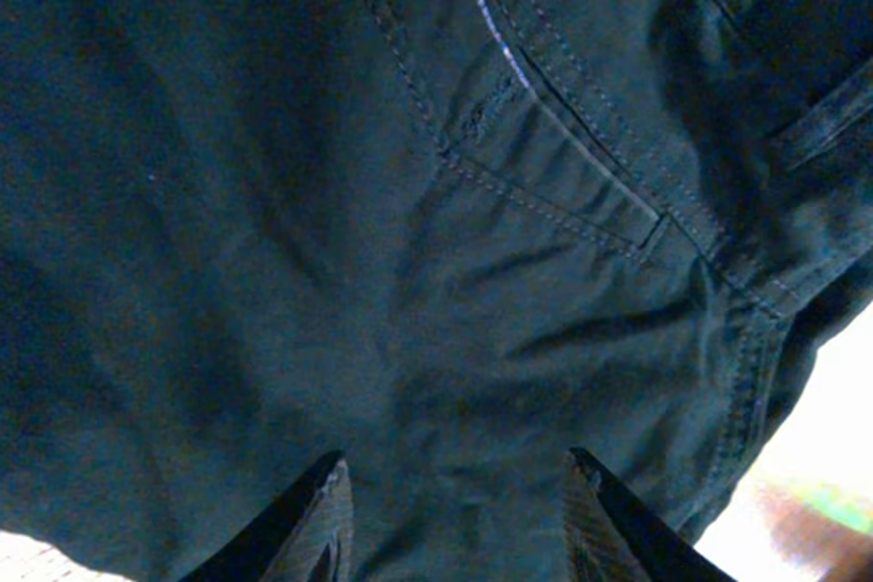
Give the lateral move that would center the gripper on the grey garment at (320, 236).
1.5 in left
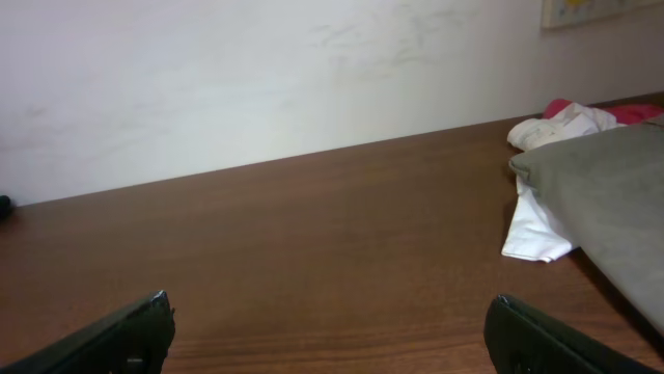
Give the lateral move that would center the gripper on the grey garment at (593, 175).
11.0 in right
